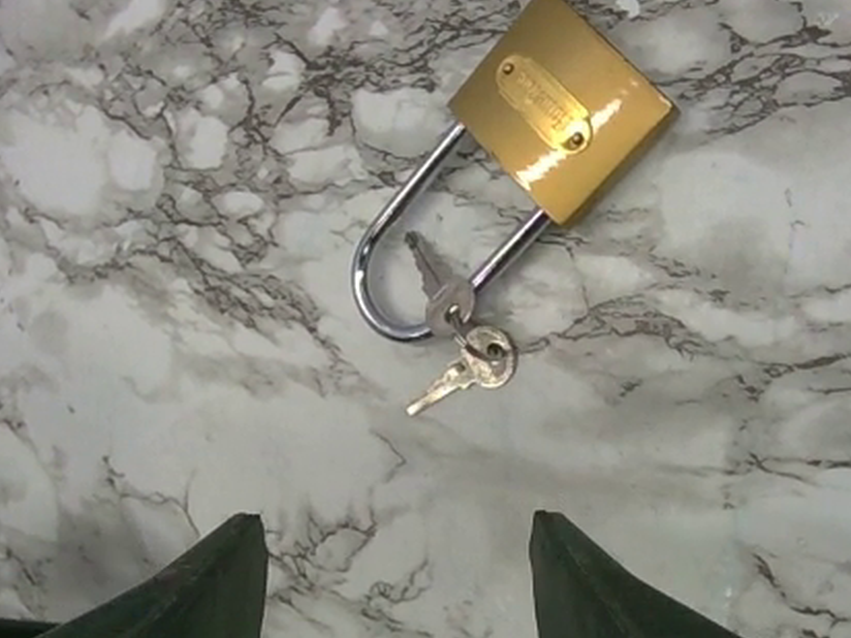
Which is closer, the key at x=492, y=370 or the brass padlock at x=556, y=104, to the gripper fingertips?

the key

